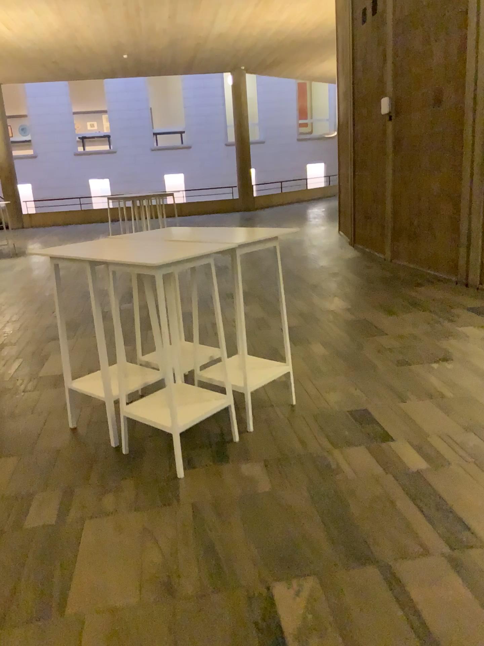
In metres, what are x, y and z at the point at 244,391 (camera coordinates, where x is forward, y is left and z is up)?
(3.28, -0.02, -0.46)

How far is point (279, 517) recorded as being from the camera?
8.07ft

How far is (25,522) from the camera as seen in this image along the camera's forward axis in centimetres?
256

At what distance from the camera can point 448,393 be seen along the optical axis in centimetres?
363

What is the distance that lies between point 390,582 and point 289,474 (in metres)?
0.85

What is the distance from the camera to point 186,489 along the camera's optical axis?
2.73 meters

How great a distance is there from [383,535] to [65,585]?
1331 millimetres

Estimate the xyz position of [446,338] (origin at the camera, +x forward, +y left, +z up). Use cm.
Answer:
(467, -179, -19)

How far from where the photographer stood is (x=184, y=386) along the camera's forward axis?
10.8ft

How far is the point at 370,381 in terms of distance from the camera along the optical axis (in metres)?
3.92

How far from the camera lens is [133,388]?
11.1 feet

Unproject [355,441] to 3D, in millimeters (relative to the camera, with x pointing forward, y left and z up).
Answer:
(3098, -663, -727)

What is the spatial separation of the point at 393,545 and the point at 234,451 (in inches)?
42.9

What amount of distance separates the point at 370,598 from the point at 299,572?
28cm

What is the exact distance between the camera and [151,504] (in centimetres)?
262

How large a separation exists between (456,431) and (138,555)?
1929 mm

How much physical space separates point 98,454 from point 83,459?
0.29ft

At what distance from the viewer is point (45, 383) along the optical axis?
434 cm
